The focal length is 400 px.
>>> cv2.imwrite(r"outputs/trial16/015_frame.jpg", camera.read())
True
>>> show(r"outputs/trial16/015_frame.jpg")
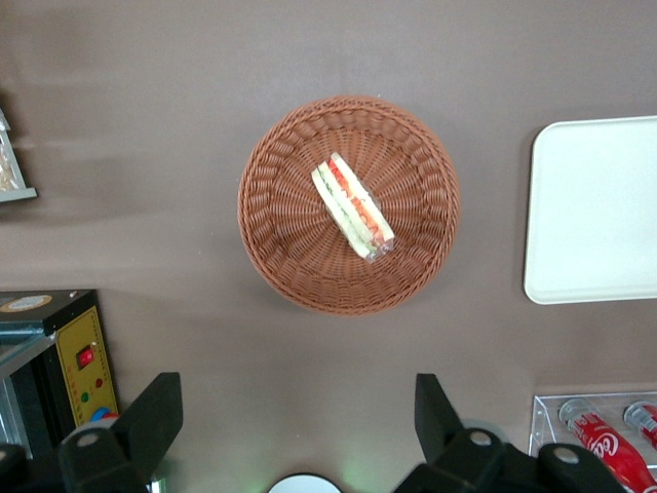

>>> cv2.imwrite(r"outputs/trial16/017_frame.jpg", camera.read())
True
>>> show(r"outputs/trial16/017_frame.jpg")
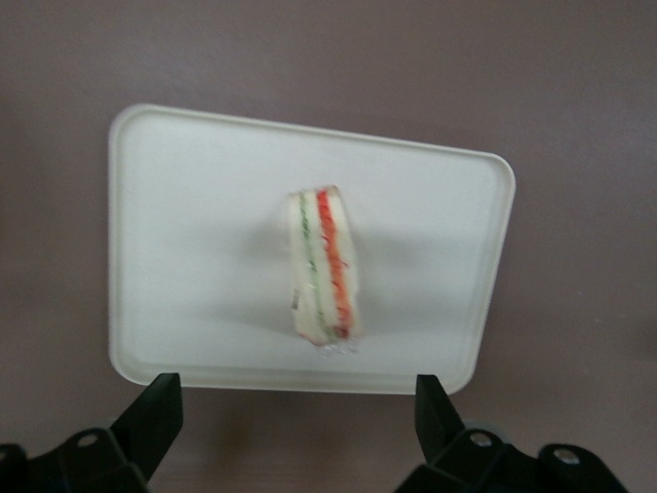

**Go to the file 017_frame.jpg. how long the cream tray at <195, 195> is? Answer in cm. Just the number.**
39

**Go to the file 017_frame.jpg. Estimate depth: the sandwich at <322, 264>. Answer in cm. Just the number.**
36

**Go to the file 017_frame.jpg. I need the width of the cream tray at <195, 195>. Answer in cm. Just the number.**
27

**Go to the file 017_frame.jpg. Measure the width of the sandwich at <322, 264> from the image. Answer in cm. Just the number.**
6

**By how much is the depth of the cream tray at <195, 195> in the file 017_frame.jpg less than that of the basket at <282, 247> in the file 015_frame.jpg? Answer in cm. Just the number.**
22

